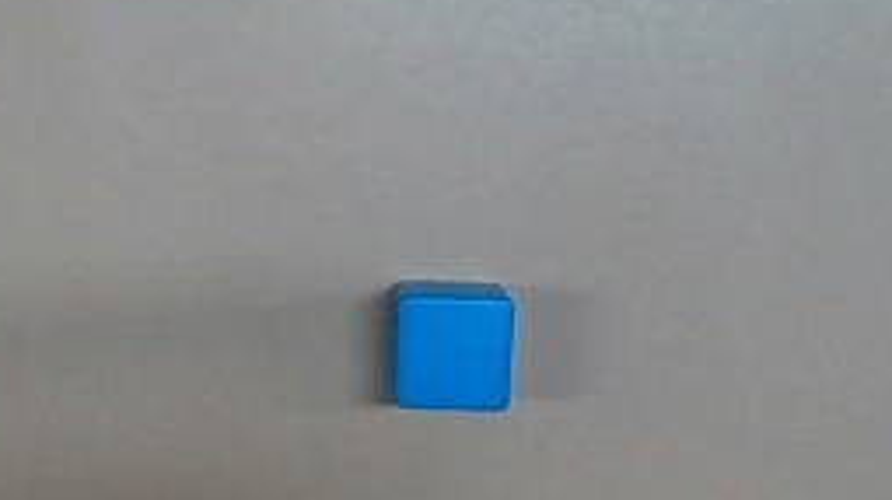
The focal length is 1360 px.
Is the blue block at 452,330's width under 1.5 inches? Answer yes or no.
no

i need the depth for the blue block at 452,330
[inches]
22.8 inches

